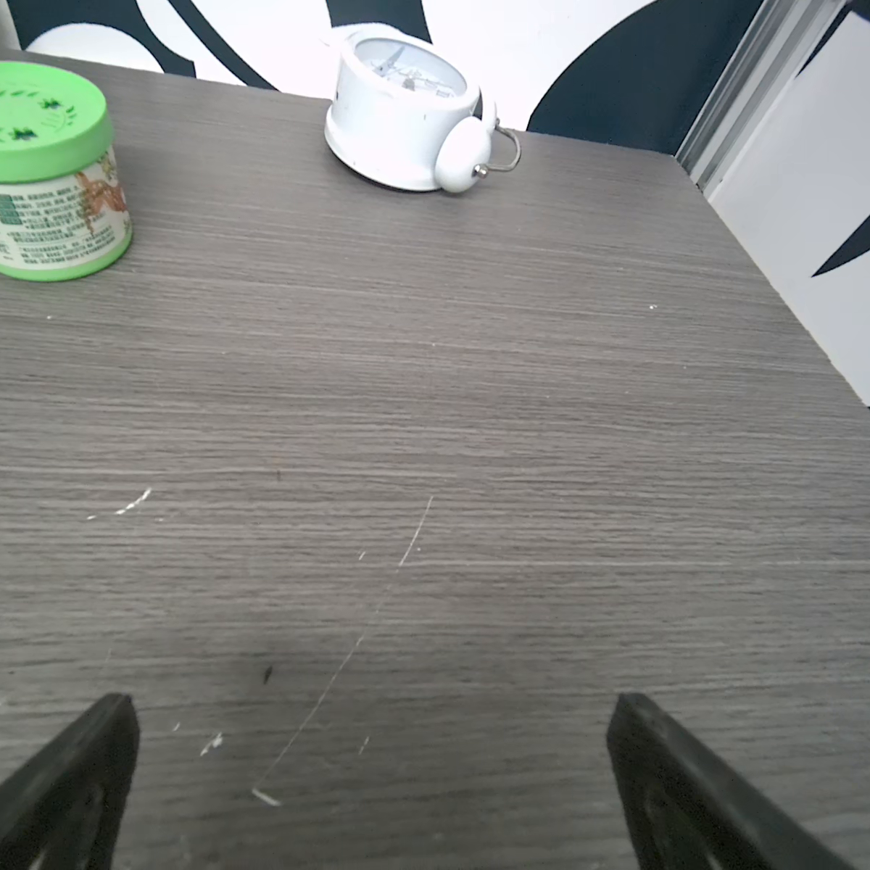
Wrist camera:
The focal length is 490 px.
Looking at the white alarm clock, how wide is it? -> 103mm
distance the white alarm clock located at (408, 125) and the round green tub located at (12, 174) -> 195mm
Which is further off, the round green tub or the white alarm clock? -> the white alarm clock
